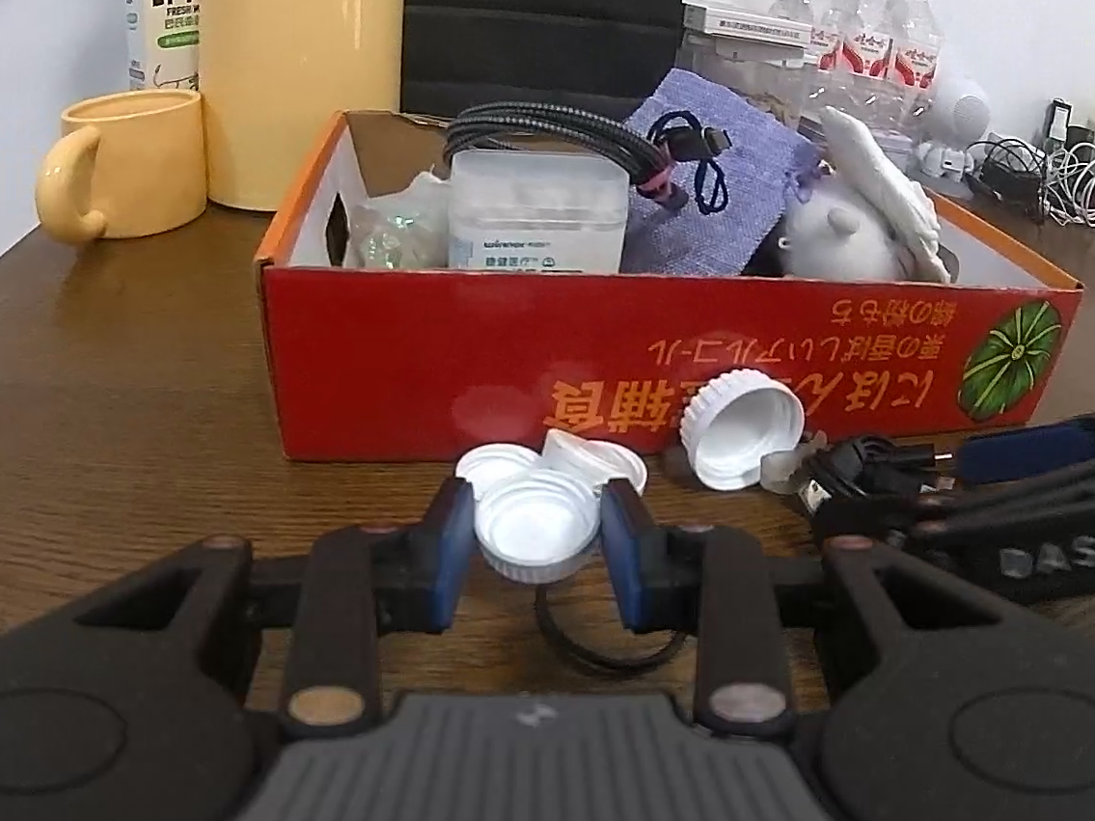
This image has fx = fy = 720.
(1) From the camera's perspective, is 'to the right of the small white cap at (x=741, y=417)' a wrong description of where the yellow mug is?
Solution: yes
(2) If the small white cap at (x=741, y=417) and the yellow mug swapped places, would the small white cap at (x=741, y=417) look smaller to the camera afterward?
Solution: yes
(3) If a divider is placed between the small white cap at (x=741, y=417) and the yellow mug, on which side of it in the image does the small white cap at (x=741, y=417) end up, left or right?
Solution: right
(4) If the gripper always grabs whichever remaining object is closest to the camera, would it grab the small white cap at (x=741, y=417) earlier than the yellow mug?
Solution: yes
(5) If the small white cap at (x=741, y=417) were used as a stand-in for the size of the yellow mug, would that underestimate or overestimate the size of the yellow mug?
Solution: underestimate
(6) In photo terms, if a rope tied to the white soft toy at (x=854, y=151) is pulled rightwards, does the white soft toy move away from the centre or toward the centre?
Solution: away from the centre
